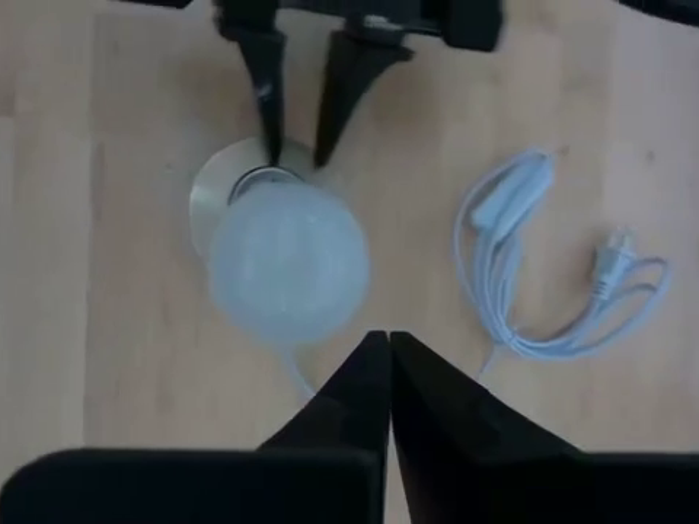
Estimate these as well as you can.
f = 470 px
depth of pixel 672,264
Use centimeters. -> 35.8 centimeters
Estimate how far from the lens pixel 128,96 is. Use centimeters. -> 28.5 centimeters
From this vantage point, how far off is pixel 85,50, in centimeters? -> 28.0 centimeters
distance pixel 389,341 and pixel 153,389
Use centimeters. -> 24.3 centimeters
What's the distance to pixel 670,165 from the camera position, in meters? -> 0.354 meters
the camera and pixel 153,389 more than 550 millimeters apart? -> No
